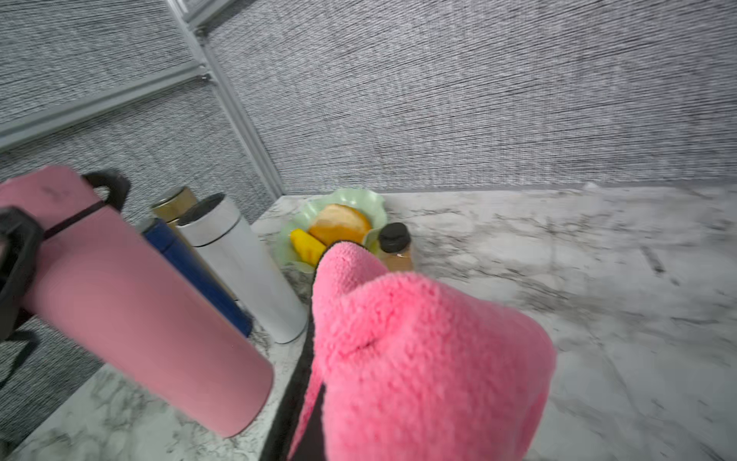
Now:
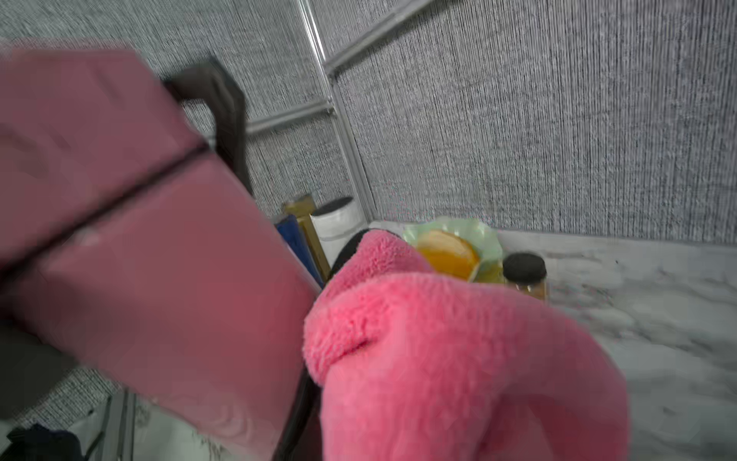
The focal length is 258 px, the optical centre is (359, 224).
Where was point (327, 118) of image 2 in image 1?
[204, 85]
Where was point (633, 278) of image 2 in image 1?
[481, 224]
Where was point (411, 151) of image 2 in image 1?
[306, 121]
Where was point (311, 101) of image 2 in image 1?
[179, 66]
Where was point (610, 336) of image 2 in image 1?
[461, 276]
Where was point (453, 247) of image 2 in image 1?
[346, 220]
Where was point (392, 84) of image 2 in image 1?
[272, 47]
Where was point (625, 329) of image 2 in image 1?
[471, 269]
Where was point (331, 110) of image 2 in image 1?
[207, 76]
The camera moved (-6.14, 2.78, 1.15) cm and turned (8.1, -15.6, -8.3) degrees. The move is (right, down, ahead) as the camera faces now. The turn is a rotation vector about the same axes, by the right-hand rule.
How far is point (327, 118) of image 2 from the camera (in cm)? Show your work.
Same point in image 1: (204, 85)
Lens distortion: small, but non-square pixels can throw off triangulation
Estimated depth ≈ 77.9 cm
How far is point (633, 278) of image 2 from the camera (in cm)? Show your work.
Same point in image 1: (481, 224)
Lens distortion: small
With the camera's turn undone = (481, 224) rotated by (-8.1, 15.6, 8.3) degrees = (581, 292)
Disparity in x = 581 − 633 = -52 px
Pixels from centre = 581 − 359 = 222 px
Depth = (focal length × move right − pixels from centre × move ahead) / disparity = (258 × (-6.14) − 222 × 1.15) / (-52) = (-1584.12 − 255.3) / (-52) = -1839.42 / (-52) = 35.4 cm
